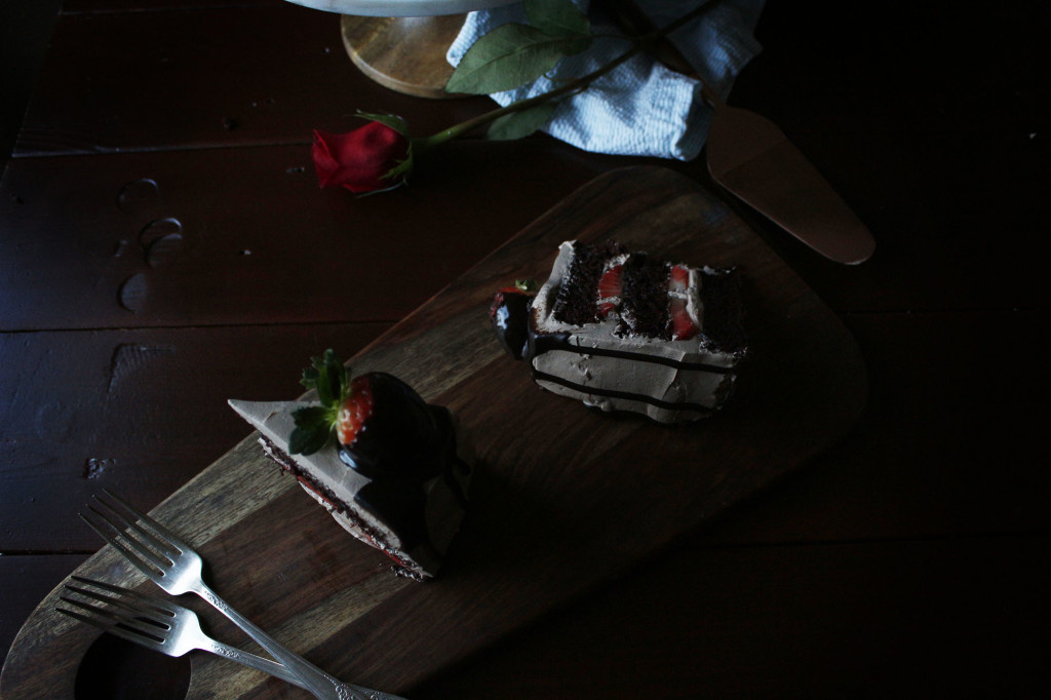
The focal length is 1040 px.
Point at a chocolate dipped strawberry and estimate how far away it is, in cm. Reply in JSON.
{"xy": [371, 424], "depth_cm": 38.4}
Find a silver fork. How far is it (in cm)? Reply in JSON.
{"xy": [162, 626], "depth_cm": 45.1}
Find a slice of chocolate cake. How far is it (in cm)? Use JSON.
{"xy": [631, 332], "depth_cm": 44.7}
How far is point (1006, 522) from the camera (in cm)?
47.7
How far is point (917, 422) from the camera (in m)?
0.496
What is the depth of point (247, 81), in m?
0.604
